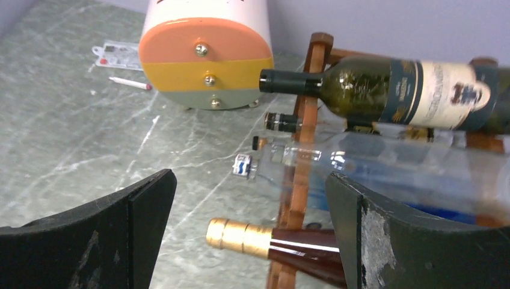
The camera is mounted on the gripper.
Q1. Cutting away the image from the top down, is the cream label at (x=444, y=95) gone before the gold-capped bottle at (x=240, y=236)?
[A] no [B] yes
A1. [B] yes

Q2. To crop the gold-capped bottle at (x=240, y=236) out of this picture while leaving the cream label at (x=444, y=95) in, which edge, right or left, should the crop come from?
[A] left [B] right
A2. [A] left

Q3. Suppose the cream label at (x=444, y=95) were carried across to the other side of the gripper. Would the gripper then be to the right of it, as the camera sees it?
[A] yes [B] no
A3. [A] yes

